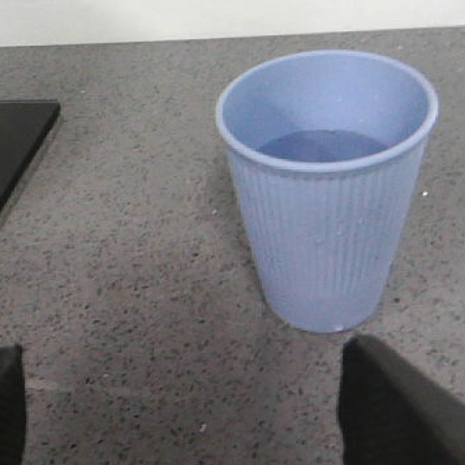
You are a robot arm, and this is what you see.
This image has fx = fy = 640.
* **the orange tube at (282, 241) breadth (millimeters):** Not in view.
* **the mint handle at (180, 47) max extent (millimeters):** Can't see any mint handle.
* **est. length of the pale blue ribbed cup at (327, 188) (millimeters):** 117
